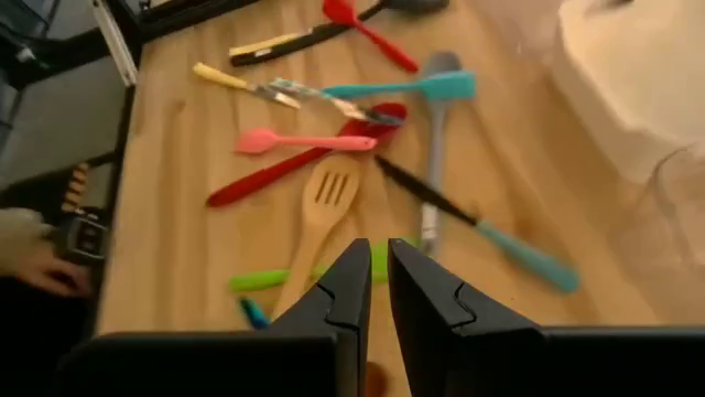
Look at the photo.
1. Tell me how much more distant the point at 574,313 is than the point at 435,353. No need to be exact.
0.24 metres
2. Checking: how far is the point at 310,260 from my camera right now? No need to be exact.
0.38 metres
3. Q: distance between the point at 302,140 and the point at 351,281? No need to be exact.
0.39 metres
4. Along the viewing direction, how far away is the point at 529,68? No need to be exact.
0.44 metres
